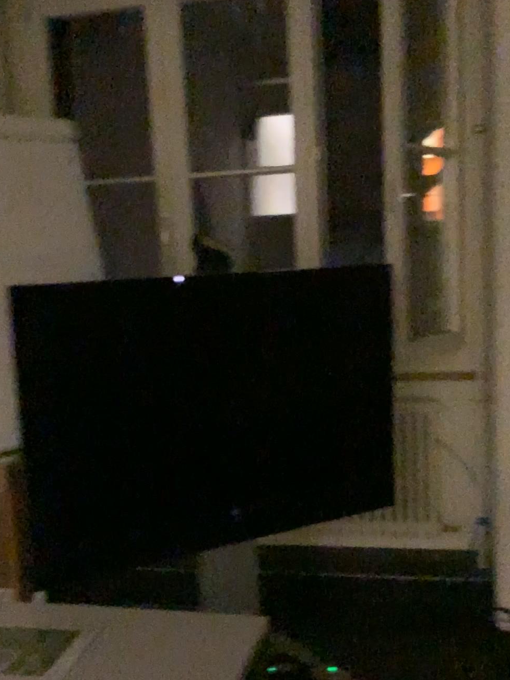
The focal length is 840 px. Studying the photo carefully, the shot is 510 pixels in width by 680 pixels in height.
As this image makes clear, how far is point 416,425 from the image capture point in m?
3.57

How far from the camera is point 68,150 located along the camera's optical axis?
9.60 ft

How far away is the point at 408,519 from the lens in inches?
143

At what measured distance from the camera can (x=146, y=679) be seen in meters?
1.42

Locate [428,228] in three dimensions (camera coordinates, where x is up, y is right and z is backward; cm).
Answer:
(45, 71, -347)

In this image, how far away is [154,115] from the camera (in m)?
3.74

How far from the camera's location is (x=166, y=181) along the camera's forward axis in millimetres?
3749

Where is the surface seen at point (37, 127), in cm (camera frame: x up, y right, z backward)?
(71, -73, -282)

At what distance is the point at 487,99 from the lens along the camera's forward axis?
10.9 feet

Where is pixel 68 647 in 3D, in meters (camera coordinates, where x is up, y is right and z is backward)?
(-0.58, -0.35, -1.55)

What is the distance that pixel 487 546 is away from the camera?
3580 millimetres

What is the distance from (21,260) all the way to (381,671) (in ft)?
6.01

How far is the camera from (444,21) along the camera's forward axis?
348cm

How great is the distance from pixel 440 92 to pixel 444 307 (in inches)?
34.6
